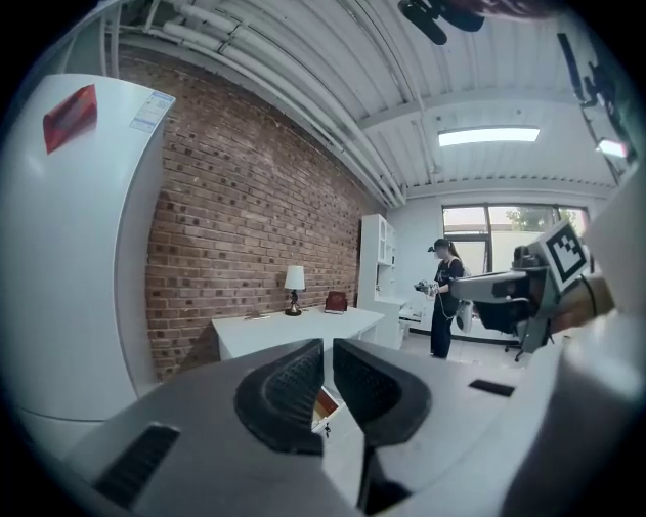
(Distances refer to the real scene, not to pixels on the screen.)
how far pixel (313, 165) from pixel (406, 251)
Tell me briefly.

Close to 2.28 m.

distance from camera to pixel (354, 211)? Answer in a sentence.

I'd estimate 2.07 m.

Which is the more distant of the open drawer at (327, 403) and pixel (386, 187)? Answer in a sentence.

That's pixel (386, 187).

